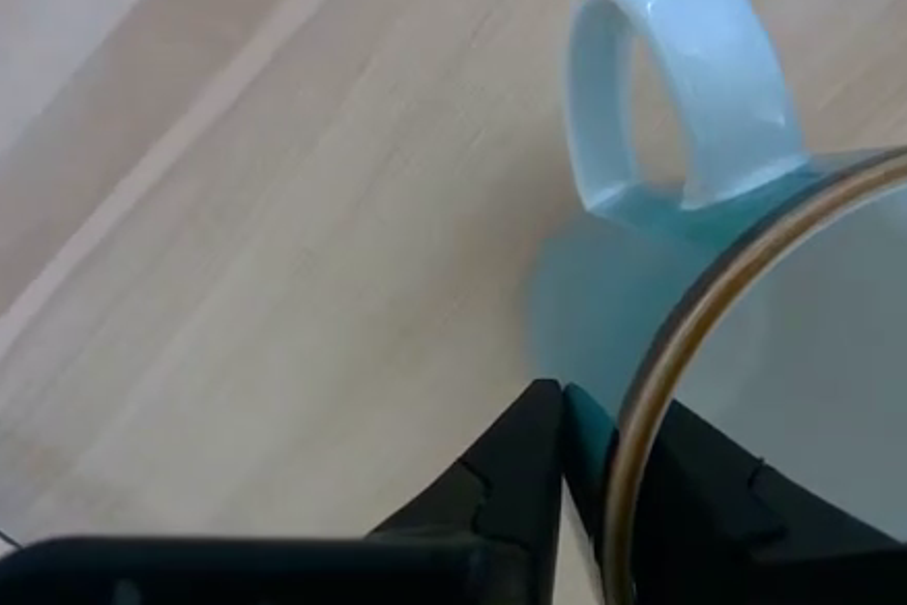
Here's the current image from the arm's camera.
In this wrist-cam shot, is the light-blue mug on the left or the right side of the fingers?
right
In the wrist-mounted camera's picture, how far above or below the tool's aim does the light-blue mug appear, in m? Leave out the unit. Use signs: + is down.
-0.016
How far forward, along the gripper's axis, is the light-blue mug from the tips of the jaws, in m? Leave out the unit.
0.005
